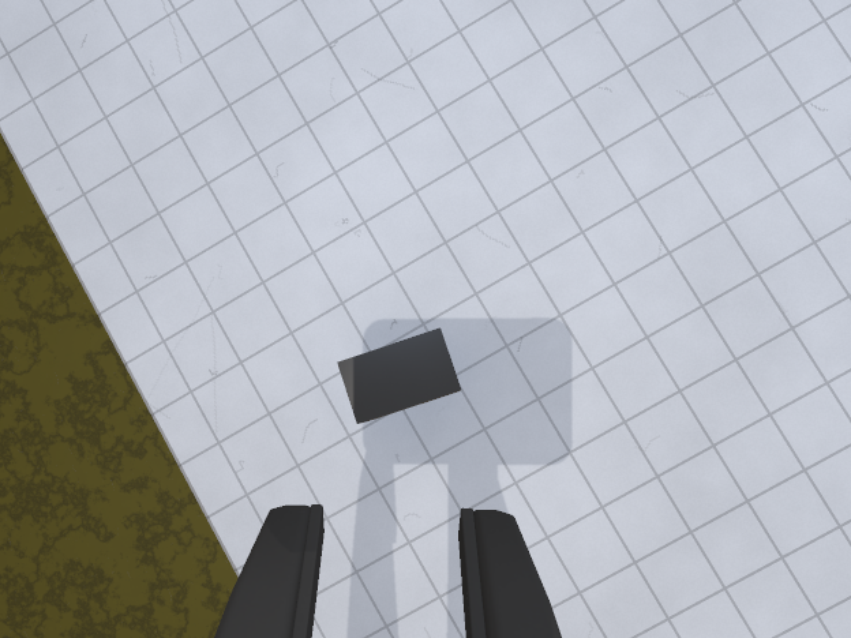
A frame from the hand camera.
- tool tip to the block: 5.3 in
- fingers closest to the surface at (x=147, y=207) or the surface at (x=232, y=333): The surface at (x=232, y=333)
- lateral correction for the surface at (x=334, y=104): Left
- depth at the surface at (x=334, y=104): 11.7 in
